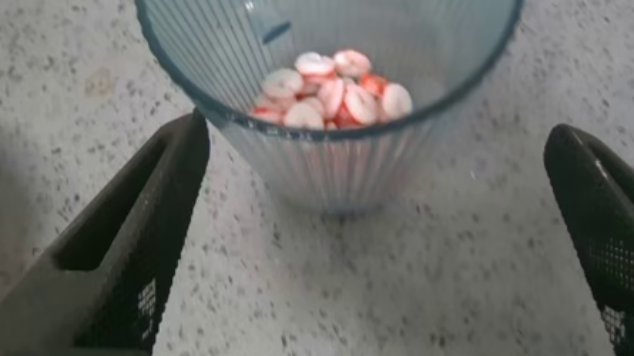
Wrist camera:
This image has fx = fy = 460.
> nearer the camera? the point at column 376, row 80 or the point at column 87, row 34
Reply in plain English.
The point at column 376, row 80, it seems.
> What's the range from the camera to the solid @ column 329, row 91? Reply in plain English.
Approximately 18.3cm.
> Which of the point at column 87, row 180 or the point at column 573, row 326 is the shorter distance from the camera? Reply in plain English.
The point at column 573, row 326, I think.
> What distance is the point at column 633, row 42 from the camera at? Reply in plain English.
20.4cm or so.
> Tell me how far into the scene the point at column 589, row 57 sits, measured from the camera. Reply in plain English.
20.3cm or so.
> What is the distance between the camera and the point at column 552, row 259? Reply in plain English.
The point at column 552, row 259 sits about 17.8cm away.
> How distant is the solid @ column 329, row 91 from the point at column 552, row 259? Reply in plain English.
~11.0cm
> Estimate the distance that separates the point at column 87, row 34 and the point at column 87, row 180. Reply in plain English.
Roughly 7.3cm in a straight line.
